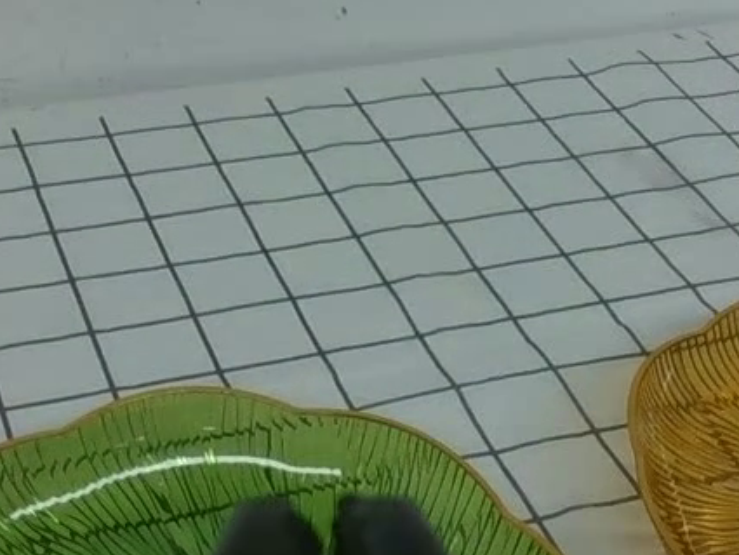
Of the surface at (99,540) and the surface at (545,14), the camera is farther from the surface at (545,14).
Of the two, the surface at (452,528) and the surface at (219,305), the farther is the surface at (219,305).
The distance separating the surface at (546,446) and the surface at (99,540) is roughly 8 in.
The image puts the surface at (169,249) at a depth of 29 in.
